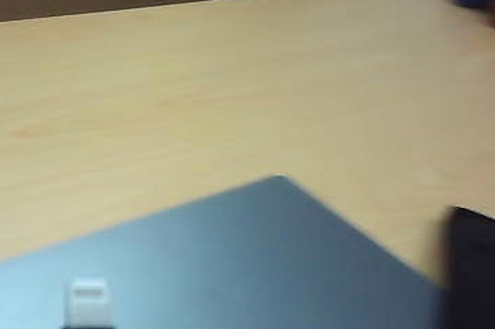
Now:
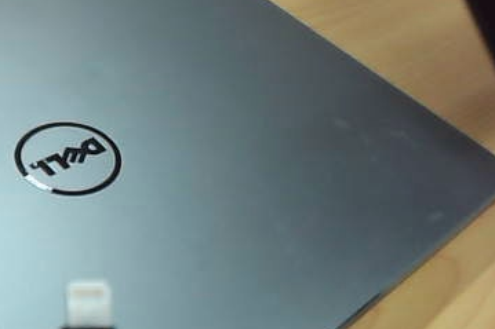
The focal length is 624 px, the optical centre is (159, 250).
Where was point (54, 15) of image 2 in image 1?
[184, 243]
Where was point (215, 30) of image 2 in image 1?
[313, 257]
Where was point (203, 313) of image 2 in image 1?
out of view
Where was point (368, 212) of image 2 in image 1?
out of view
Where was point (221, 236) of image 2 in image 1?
out of view
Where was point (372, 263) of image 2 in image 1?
out of view
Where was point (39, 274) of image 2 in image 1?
out of view
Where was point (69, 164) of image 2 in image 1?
out of view
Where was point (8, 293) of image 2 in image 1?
out of view
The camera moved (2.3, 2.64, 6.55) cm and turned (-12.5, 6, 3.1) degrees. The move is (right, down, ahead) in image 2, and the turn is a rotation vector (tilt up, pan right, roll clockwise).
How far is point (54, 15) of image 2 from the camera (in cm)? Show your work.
Match in image 1: (184, 243)
Lens distortion: small
Corrected for the turn = (184, 243) rotated by (12.5, -6, -3.1) degrees = (114, 105)
Disparity in y = 105 − 15 = 90 px
Pixels from centre = 105 − 250 = -145 px
Depth = (focal length × move down − pixels from centre × move ahead) / disparity = (624 × 2.64 − (-145) × 6.55) / 90 = (1647.36 − (-949.75)) / 90 = 2597.11 / 90 = 28.9 cm
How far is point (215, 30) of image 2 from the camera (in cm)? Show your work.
Match in image 1: (313, 257)
Lens distortion: small
Corrected for the turn = (313, 257) rotated by (12.5, -6, -3.1) degrees = (244, 113)
Disparity in y = 113 − 30 = 83 px
Pixels from centre = 113 − 250 = -137 px
Depth = (focal length × move down − pixels from centre × move ahead) / disparity = (624 × 2.64 − (-137) × 6.55) / 83 = (1647.36 − (-897.35)) / 83 = 2544.71 / 83 = 30.7 cm
